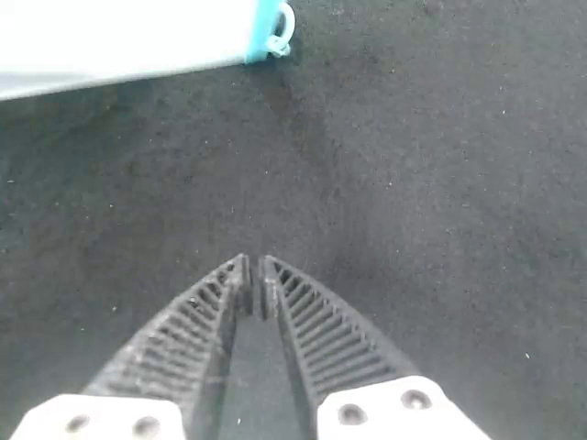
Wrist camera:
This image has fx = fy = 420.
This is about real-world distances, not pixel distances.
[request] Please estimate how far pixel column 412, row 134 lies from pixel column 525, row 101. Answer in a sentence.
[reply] The distance from pixel column 412, row 134 to pixel column 525, row 101 is 6.4 centimeters.
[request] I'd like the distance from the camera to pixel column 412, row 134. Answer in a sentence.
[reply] The camera is separated from pixel column 412, row 134 by 20.5 centimeters.
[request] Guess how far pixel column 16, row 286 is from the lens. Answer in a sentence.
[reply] The distance between the lens and pixel column 16, row 286 is 17.5 centimeters.
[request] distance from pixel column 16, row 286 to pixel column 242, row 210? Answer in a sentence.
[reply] The distance from pixel column 16, row 286 to pixel column 242, row 210 is 10.0 centimeters.
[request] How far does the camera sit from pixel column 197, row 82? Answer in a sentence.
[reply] Pixel column 197, row 82 lies at roughly 20.6 centimeters from the camera.
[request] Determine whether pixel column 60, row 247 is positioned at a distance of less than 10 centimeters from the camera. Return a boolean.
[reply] False
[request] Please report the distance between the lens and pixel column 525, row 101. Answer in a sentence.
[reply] The z-distance from the camera to pixel column 525, row 101 is 21.4 centimeters.
